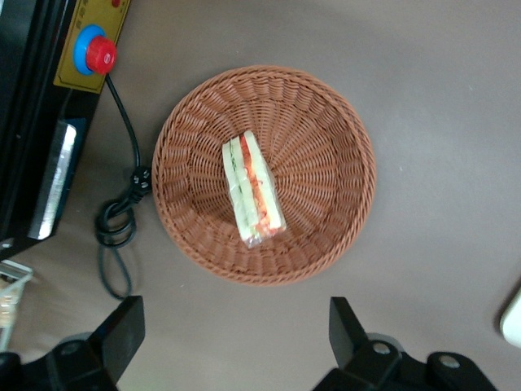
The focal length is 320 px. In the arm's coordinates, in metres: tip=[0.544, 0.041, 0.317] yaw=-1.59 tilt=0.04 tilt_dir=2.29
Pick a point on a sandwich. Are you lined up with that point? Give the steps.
Sandwich: at (253, 190)
Where the gripper would land: (256, 211)
Gap right in the image ≈ -0.004 m
Gap up in the image ≈ 0.021 m
Image right, in the arm's axes = (cos(yaw), sin(yaw)) = (cos(-1.59), sin(-1.59)) = (-0.019, -1.000)
Image up, in the arm's axes = (-sin(yaw), cos(yaw)) = (1.000, -0.019)
Move = gap right · image right + gap up · image up = -0.004 · (-0.019, -1.000) + 0.021 · (1.000, -0.019) = (0.021, 0.004) m
Target = tip + move = (0.544, 0.041) + (0.021, 0.004) = (0.565, 0.045) m
Distance to move = √(0.021² + 0.004²) = 0.021 m
Lined up (within 0.02 m)? 0.021 ≥ 0.02, so no
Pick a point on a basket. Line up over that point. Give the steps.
Basket: at (345, 134)
Where the gripper would land: (256, 211)
Gap right in the image ≈ 0.113 m
Gap up in the image ≈ 0.084 m
Image right, in the arm's axes = (cos(yaw), sin(yaw)) = (cos(-1.59), sin(-1.59)) = (-0.019, -1.000)
Image up, in the arm's axes = (-sin(yaw), cos(yaw)) = (1.000, -0.019)
Move = gap right · image right + gap up · image up = 0.113 · (-0.019, -1.000) + 0.084 · (1.000, -0.019) = (0.082, -0.115) m
Target = tip + move = (0.544, 0.041) + (0.082, -0.115) = (0.626, -0.074) m
Distance to move = √(0.082² + (-0.115)²) = 0.141 m
Lined up already (within 0.02 m)? 0.141 ≥ 0.02, so no
